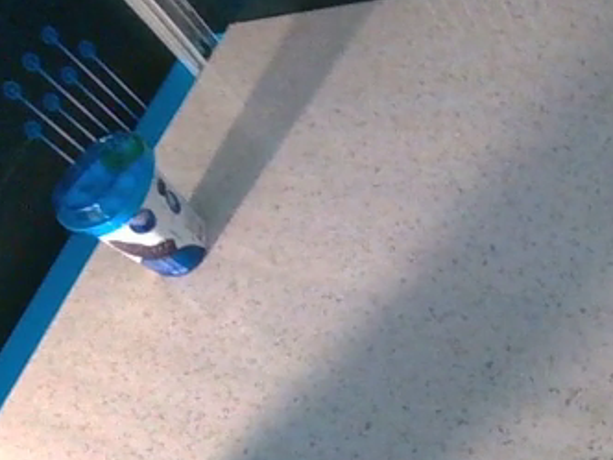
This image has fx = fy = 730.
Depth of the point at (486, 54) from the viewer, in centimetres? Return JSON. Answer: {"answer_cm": 58.8}
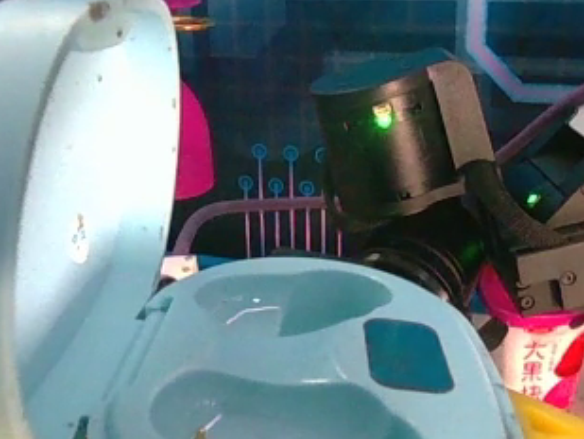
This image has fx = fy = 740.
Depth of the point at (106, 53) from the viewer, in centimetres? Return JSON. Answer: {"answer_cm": 8.0}
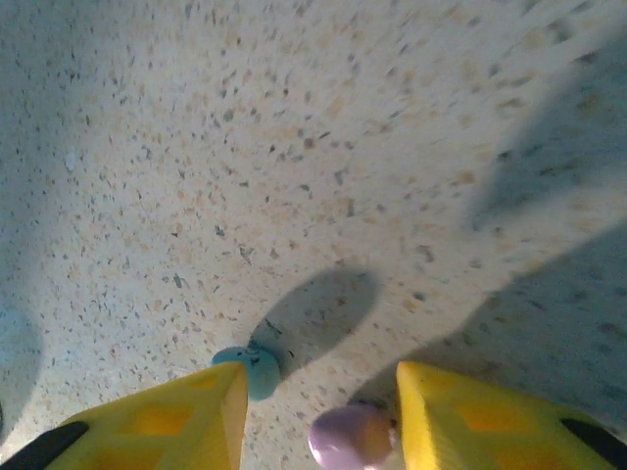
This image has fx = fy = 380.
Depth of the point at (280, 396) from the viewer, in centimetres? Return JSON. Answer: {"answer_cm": 11.7}
